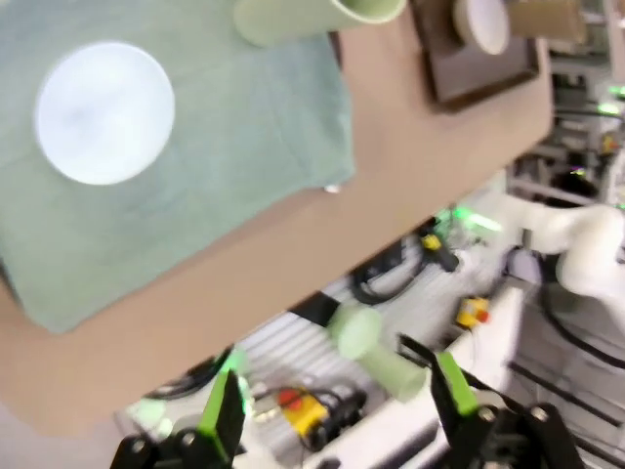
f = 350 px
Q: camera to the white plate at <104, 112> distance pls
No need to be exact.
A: about 10 in
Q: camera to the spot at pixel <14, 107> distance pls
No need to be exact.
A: about 8 in
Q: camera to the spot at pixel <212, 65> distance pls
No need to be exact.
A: about 11 in
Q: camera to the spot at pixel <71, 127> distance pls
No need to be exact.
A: about 9 in
